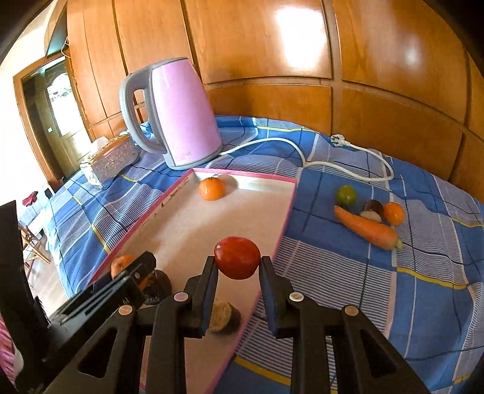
<question>What displacement of the carrot at (367, 227), in camera-frame left/right, up/down and forward/back, would make it coincide with the red tomato at (237, 258)? In inches, please. Round it. Positive means left and up and forward.</question>
<answer>6, 0, -3</answer>
<question>Does the red tomato at (237, 258) span more than 2.5 inches in width? (Y/N)</question>
<answer>N</answer>
<question>left or right: which way does the dark fruit at (373, 210) go to reach the red tomato at (237, 258)?</question>
<answer>left</answer>
<question>Ignoring left and right, is the pink kettle up or down from the carrot in the picture?</question>
<answer>up</answer>
<question>To get the small orange at (393, 213) over to the pink kettle, would it have to move closer to the camera or farther from the camera?</question>
<answer>farther</answer>
<question>Does the pink kettle appear to the left or to the right of the green fruit at (347, 195) in the frame?</question>
<answer>left</answer>
